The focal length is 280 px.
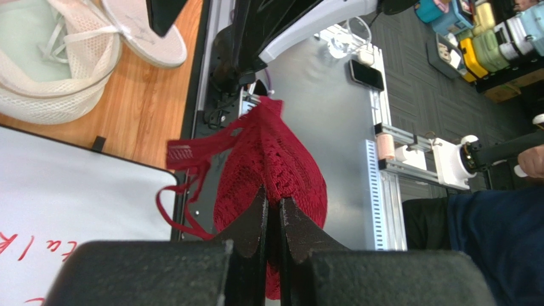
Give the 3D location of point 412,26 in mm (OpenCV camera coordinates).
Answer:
(1534, -1447, 3062)

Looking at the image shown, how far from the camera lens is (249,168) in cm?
14.8

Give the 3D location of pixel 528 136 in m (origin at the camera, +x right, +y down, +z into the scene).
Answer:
(0.693, -0.053, 0.750)

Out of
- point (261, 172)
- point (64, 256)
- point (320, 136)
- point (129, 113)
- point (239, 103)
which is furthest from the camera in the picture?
point (320, 136)

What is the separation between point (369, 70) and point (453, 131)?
2550 mm

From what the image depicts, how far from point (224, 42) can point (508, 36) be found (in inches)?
151.82

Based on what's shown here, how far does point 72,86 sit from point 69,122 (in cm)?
6.7

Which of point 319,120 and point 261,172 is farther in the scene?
point 319,120

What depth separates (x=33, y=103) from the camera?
1.129 ft

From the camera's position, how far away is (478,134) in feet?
10.489

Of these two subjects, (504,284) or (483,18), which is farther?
(483,18)

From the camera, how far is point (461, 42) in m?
3.360

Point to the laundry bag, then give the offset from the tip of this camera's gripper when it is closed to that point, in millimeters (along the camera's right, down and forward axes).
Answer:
(44, 83), offset (-311, -117, 218)

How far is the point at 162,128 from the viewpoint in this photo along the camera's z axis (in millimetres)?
483

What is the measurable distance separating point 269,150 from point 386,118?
802 mm

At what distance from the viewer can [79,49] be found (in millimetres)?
380

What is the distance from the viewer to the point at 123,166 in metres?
0.408

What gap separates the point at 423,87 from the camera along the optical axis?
2.789 m

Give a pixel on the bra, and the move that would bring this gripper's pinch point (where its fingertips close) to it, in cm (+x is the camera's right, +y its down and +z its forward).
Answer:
[268,165], offset (-0.3, -1.4, -1.3)
